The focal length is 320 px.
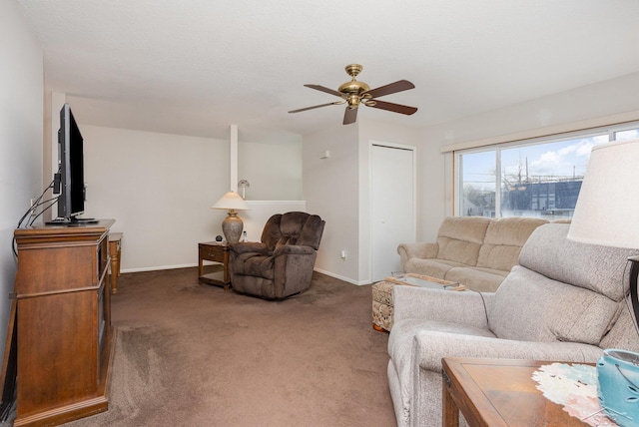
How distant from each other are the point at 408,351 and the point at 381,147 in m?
3.59

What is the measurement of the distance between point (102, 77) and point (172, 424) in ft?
9.97

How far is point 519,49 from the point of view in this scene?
8.13 feet

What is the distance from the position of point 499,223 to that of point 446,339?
2917mm

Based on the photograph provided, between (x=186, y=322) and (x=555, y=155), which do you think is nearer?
(x=186, y=322)

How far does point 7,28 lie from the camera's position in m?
1.78

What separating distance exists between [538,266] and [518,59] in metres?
1.96

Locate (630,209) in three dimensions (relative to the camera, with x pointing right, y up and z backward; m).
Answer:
(0.67, 0.01, -0.69)

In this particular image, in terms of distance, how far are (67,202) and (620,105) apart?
4.43m

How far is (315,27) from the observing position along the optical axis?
2176 mm

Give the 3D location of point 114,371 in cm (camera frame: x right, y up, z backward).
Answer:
(-132, -102, -207)

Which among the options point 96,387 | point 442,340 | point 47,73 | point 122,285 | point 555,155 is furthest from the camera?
point 122,285

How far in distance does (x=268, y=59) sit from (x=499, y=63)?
194 cm

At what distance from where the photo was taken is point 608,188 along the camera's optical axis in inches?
28.8

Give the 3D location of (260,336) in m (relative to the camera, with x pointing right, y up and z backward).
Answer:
(-0.49, -1.01, -2.64)

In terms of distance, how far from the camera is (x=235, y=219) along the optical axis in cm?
441

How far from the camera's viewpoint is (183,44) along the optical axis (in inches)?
95.3

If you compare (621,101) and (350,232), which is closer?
(621,101)

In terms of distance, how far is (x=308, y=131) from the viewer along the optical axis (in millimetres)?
5145

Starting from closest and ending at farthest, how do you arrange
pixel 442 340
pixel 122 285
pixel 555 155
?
pixel 442 340 → pixel 555 155 → pixel 122 285

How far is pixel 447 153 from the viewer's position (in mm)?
4594

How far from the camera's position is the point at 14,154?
1.88 m
